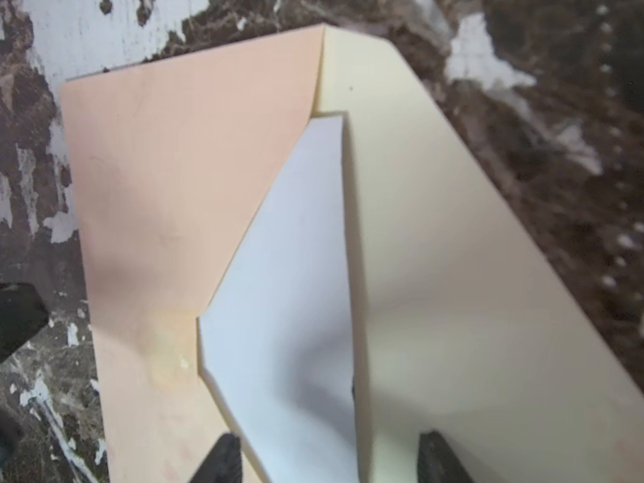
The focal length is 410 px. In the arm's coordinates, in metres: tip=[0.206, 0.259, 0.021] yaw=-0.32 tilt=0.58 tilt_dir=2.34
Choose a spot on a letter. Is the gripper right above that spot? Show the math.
Letter: at (284, 295)
Where the gripper would land: (345, 393)
Error right in the image: about -0.019 m
Error up in the image: about 0.020 m
Image right, in the arm's axes = (cos(yaw), sin(yaw)) = (cos(-0.32), sin(-0.32)) = (0.949, -0.315)
Image up, in the arm's axes = (-sin(yaw), cos(yaw)) = (0.315, 0.949)
Move = error right * image right + error up * image up = -0.019 * (0.949, -0.315) + 0.020 * (0.315, 0.949) = (-0.012, 0.025) m
New position = tip + move = (0.206, 0.259) + (-0.012, 0.025) = (0.194, 0.284) m
Length of the move = sqrt((-0.012)^2 + 0.025^2) = 0.028 m
Lined up (within 0.02 m)? 0.028 >= 0.02, so no
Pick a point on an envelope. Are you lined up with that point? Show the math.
Envelope: at (175, 175)
Where the gripper would land: (345, 393)
Error right in the image: about -0.061 m
Error up in the image: about 0.046 m
Image right, in the arm's axes = (cos(yaw), sin(yaw)) = (cos(-0.32), sin(-0.32)) = (0.949, -0.315)
Image up, in the arm's axes = (-sin(yaw), cos(yaw)) = (0.315, 0.949)
Move = error right * image right + error up * image up = -0.061 * (0.949, -0.315) + 0.046 * (0.315, 0.949) = (-0.043, 0.063) m
New position = tip + move = (0.206, 0.259) + (-0.043, 0.063) = (0.163, 0.322) m
Length of the move = sqrt((-0.043)^2 + 0.063^2) = 0.076 m
Lined up (within 0.02 m)? 0.076 >= 0.02, so no
